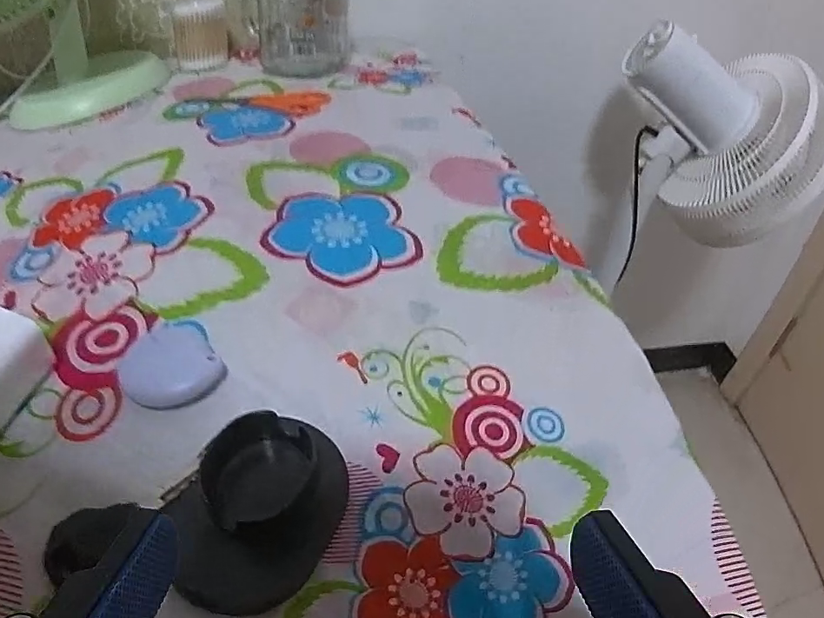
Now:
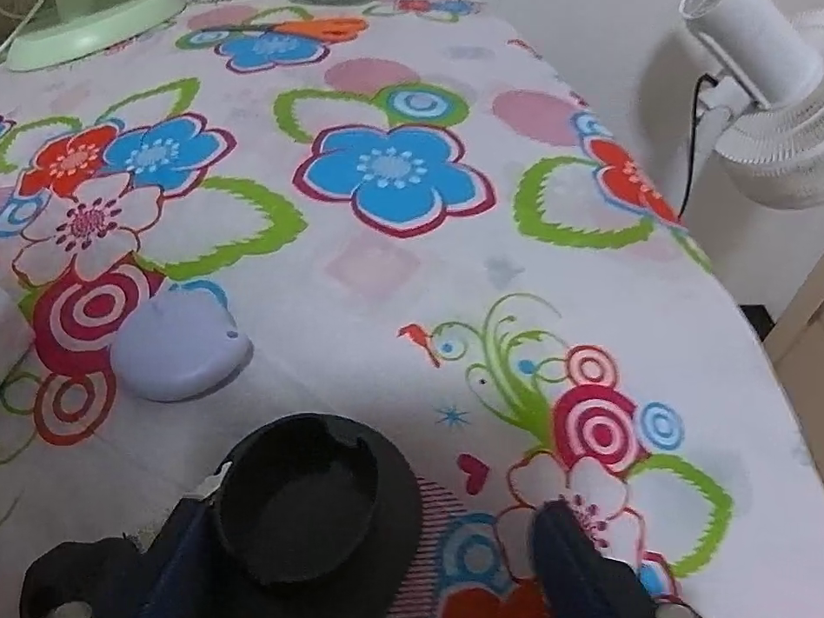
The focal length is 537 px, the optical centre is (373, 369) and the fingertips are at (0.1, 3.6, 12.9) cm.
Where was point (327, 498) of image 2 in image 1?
[278, 470]
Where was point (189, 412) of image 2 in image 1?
[178, 415]
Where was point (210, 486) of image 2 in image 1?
[193, 466]
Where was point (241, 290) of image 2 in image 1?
[218, 327]
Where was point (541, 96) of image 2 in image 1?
[476, 161]
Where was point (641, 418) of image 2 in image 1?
[528, 419]
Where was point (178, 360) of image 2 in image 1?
[169, 378]
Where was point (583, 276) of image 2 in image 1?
[489, 313]
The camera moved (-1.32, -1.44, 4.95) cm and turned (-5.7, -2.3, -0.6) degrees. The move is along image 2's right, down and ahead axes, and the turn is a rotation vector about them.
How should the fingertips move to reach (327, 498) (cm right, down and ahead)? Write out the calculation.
Match in image 1: (278, 470)
Lens distortion: small
Without the rotation = (278, 470) rotated by (5.7, 2.3, 0.6) degrees = (300, 414)
Disparity in y = 414 - 498 = -84 px
Pixels from centre = 414 - 369 = 45 px
Depth = (focal length · move down - pixels from centre · move ahead) / disparity = (537 · (-1.44) - 45 · 4.95) / (-84) = (-773.28 - 222.75) / (-84) = -996.03 / (-84) = 11.9 cm
Right of the camera = (x - centre x) · depth / focal length = (327 - 373) · 11.9 / 537 = -1.0 cm
Down from the camera = (y - centre y) · depth / focal length = (498 - 369) · 11.9 / 537 = 2.9 cm
From the fingertips = (right, down, depth) - fingertips = (-1.0, 2.9, 11.9) - (0.1, 3.6, 12.9) = (-1.1, -0.7, -1.0) cm
Is that point where the fingertips would close? yes
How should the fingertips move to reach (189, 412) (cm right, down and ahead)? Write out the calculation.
Match in image 1: (178, 415)
Lens distortion: small
Without the rotation = (178, 415) rotated by (5.7, 2.3, 0.6) degrees = (202, 359)
Disparity in y = 359 - 412 = -53 px
Pixels from centre = 359 - 369 = -10 px
Depth = (focal length · move down - pixels from centre · move ahead) / disparity = (537 · (-1.44) - (-10) · 4.95) / (-53) = (-773.28 - (-49.5)) / (-53) = -723.78 / (-53) = 13.7 cm
Right of the camera ≈ -4.9 cm
Down from the camera ≈ 1.1 cm
From the fingertips = (right, down, depth) - fingertips = (-4.9, 1.1, 13.7) - (0.1, 3.6, 12.9) = (-5.0, -2.5, 0.8) cm
Is that point where the fingertips would close? no
